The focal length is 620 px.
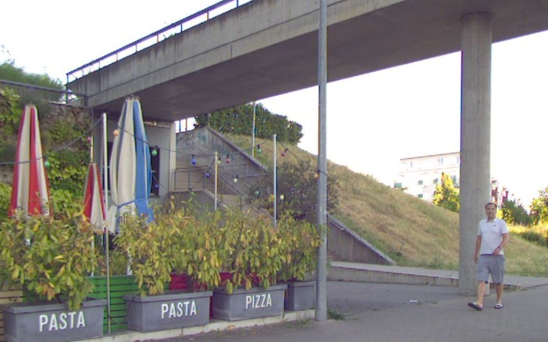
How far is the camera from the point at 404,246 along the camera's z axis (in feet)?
71.6

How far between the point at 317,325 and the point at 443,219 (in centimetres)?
2241

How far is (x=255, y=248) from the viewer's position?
8.07 meters

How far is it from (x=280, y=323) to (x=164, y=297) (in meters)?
1.85

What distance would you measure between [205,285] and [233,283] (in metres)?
0.43

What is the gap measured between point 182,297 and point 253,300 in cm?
115

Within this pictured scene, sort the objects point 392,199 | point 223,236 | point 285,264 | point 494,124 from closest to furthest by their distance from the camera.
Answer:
point 223,236, point 285,264, point 494,124, point 392,199

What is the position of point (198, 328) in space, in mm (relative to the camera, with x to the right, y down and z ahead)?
(-961, 1923, 7676)

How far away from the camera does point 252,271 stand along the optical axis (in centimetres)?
902

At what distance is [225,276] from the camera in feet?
28.1

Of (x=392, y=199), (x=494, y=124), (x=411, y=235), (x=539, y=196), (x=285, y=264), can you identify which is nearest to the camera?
(x=285, y=264)

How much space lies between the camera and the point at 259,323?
8.27 meters

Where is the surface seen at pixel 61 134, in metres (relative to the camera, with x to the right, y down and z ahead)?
(-7.19, -1.19, 20.92)

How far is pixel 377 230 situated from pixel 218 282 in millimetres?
15135

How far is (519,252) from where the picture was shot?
86.2ft

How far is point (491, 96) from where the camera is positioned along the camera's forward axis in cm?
1263

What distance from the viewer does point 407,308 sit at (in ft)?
32.7

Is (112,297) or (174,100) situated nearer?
(112,297)

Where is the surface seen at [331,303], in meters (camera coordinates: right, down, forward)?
(1.00, 2.23, 10.60)

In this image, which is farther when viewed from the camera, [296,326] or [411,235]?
[411,235]

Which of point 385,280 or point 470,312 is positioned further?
point 385,280

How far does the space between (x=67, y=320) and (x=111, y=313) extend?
94 centimetres

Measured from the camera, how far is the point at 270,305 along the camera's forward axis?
8.39 m
